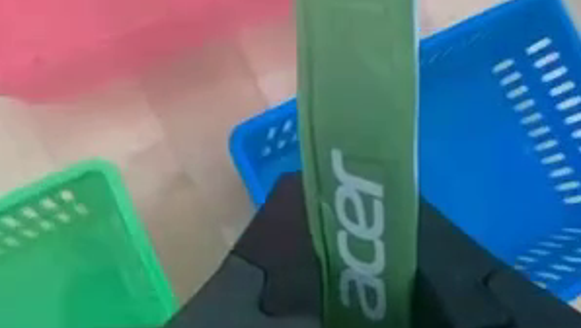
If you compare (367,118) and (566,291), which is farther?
(566,291)

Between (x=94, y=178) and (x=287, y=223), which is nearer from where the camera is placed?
(x=287, y=223)

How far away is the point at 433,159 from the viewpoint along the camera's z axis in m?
0.296

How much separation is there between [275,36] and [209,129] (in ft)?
0.178

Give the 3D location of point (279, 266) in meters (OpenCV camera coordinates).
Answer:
(-0.001, 0.012, 0.074)

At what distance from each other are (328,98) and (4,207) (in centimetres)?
17.7

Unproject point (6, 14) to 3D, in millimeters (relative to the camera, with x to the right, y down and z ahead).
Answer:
(-125, -66, 277)

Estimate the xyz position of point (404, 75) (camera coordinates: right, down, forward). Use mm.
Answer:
(12, -9, 65)

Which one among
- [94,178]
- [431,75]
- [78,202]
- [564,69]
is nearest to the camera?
[94,178]

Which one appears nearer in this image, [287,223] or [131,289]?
[287,223]

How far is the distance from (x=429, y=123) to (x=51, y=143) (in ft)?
0.555

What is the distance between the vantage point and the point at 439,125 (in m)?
0.298

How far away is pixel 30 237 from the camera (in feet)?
0.849

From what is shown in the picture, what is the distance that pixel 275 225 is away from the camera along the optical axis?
86 millimetres

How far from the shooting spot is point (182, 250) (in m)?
0.275

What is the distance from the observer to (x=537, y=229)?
0.299 m

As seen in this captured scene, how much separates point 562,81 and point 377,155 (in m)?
0.230

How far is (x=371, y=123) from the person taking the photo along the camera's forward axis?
0.222ft

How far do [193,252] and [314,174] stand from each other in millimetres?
212

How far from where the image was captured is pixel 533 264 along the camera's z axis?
28.0 centimetres

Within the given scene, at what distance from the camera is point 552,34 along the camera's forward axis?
10.38 inches

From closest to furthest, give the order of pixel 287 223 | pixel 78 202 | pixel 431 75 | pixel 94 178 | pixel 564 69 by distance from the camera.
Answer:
1. pixel 287 223
2. pixel 94 178
3. pixel 78 202
4. pixel 564 69
5. pixel 431 75

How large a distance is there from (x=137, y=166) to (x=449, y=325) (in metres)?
0.228
